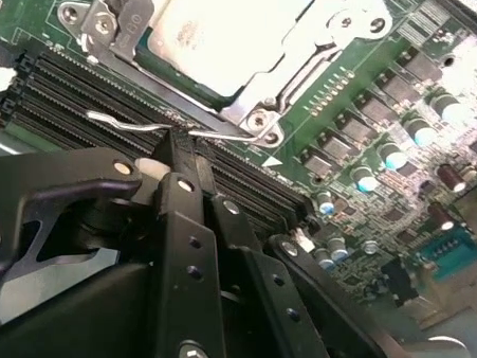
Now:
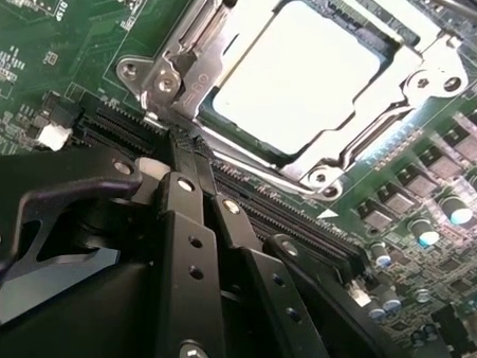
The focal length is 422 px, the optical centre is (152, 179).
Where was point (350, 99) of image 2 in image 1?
[280, 40]
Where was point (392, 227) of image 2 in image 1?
[335, 175]
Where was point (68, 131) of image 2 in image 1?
[12, 72]
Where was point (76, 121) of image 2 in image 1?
[18, 61]
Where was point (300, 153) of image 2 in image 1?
[236, 95]
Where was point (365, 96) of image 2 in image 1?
[292, 37]
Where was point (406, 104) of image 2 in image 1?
[334, 45]
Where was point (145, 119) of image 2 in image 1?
[87, 63]
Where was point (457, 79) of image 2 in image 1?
[382, 21]
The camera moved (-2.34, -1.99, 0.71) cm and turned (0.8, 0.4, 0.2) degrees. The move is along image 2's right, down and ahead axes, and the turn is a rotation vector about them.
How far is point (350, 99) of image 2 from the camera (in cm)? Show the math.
Same point in image 1: (280, 40)
Lens distortion: small
Without the rotation = (280, 40) rotated by (-0.8, -0.4, -0.2) degrees = (276, 46)
Parallax in x = 276 - 350 = -74 px
Pixels from centre = 276 - 152 = 124 px
Depth = (focal length · move right - pixels from centre · move ahead) / parallax = (422 · (-2.34) - 124 · 0.71) / (-74) = (-987.48 - 88.04) / (-74) = -1075.52 / (-74) = 14.5 cm
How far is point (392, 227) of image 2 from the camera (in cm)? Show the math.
Same point in image 1: (335, 175)
Lens distortion: small
Without the rotation = (335, 175) rotated by (-0.8, -0.4, -0.2) degrees = (331, 180)
Parallax in x = 331 - 392 = -61 px
Pixels from centre = 331 - 152 = 179 px
Depth = (focal length · move right - pixels from centre · move ahead) / parallax = (422 · (-2.34) - 179 · 0.71) / (-61) = (-987.48 - 127.09) / (-61) = -1114.57 / (-61) = 18.3 cm
